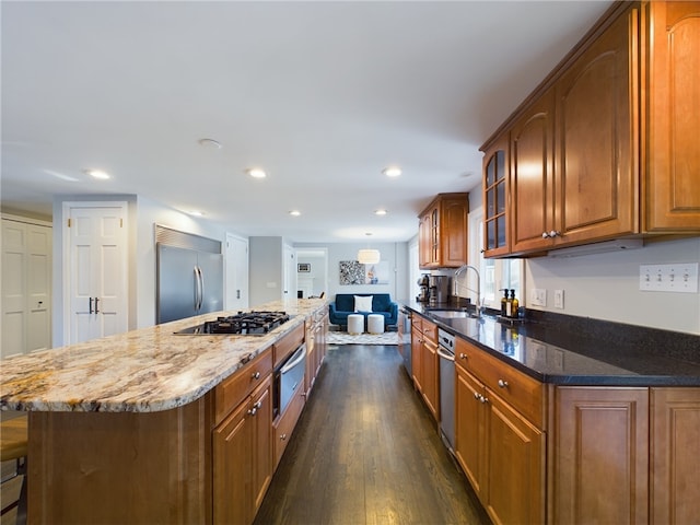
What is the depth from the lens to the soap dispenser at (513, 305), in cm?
234.4
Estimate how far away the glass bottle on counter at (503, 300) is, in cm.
245.1
